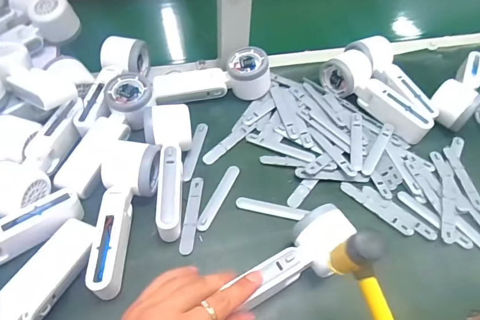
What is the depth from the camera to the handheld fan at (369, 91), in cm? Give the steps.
Edge pixels: (329, 59), (419, 141)
True size parallel to the image plane ≈ 17.2 cm
Size in pixels = √((419 - 329)² + (141 - 59)²) = 122 px
Focal length ≈ 360 px
Distance = focal length × true size / size in pixels = 360 × 17.2 / 122 = 50.8 cm
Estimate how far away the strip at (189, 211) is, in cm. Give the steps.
Edge pixels: (198, 177), (184, 255)
True size parallel to the image plane ≈ 9.0 cm
Size in pixels = √((198 - 184)² + (255 - 177)²) = 79 px
Distance = focal length × true size / size in pixels = 360 × 9.0 / 79 = 41.0 cm
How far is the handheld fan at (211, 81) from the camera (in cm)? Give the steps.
Edge pixels: (152, 80), (270, 74)
True size parallel to the image plane ≈ 16.8 cm
Size in pixels = √((270 - 152)² + (80 - 74)²) = 118 px
Distance = focal length × true size / size in pixels = 360 × 16.8 / 118 = 51.3 cm
